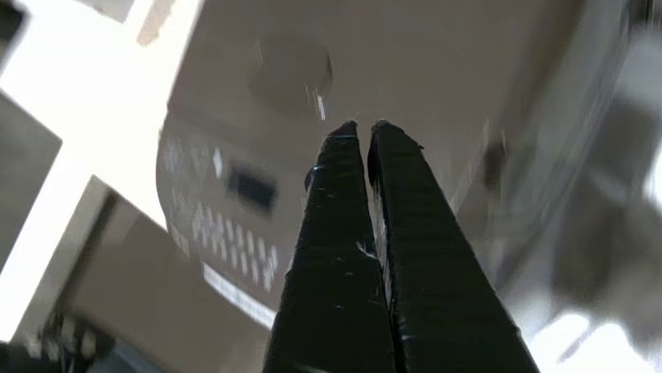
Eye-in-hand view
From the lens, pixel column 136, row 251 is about 30.1 in away.
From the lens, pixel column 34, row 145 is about 44.9 in away.
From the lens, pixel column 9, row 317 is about 33.6 in away.
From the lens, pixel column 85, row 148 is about 34.5 in away.
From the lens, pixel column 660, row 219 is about 13.5 in away.
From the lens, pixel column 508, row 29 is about 8.7 in away.
